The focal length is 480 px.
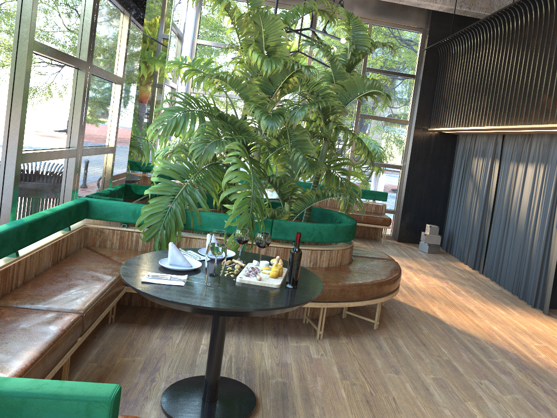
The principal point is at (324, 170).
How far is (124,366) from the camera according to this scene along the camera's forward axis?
3.01 meters

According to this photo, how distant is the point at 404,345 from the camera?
12.9 ft

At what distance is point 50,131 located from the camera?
3483 mm

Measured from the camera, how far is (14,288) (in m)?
2.83

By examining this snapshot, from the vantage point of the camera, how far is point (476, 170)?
751 cm

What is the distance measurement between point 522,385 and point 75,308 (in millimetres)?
3039

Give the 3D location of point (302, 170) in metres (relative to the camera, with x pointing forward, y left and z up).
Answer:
(4.07, 0.19, 0.00)

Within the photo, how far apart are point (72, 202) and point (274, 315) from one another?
6.10 ft

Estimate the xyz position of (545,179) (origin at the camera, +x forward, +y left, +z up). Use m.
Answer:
(5.68, -2.60, -0.11)

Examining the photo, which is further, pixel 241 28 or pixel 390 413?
pixel 241 28

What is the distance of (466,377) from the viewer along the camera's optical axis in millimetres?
3509

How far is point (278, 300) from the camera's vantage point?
2.36 metres

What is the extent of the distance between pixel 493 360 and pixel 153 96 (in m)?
3.81

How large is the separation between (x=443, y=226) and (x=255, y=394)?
6.30 m

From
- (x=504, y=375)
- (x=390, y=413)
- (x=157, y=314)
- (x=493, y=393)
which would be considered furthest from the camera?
(x=157, y=314)

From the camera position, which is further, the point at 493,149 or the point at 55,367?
the point at 493,149

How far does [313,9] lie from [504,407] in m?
4.38

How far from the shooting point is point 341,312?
4536 millimetres

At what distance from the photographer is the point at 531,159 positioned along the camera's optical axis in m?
6.05

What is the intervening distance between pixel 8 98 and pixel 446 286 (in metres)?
4.98

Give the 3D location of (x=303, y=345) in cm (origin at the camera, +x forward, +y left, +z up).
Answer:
(367, 16, -133)

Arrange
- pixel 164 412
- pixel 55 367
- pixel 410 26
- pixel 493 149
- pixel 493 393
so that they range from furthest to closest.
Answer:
pixel 410 26 > pixel 493 149 > pixel 493 393 > pixel 164 412 > pixel 55 367

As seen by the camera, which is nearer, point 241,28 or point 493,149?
point 241,28
